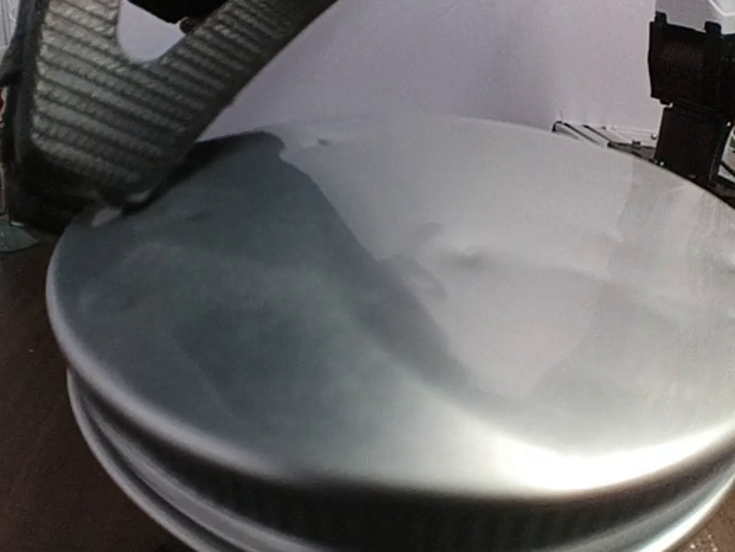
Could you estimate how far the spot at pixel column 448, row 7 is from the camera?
About 48.3cm.

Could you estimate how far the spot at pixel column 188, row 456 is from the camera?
About 2.8cm.

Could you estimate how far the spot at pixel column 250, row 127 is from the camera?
About 54.1cm.

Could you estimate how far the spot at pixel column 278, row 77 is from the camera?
About 51.2cm.

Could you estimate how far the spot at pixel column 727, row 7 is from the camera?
About 23.4cm.

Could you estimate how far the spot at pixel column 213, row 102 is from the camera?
About 5.6cm.

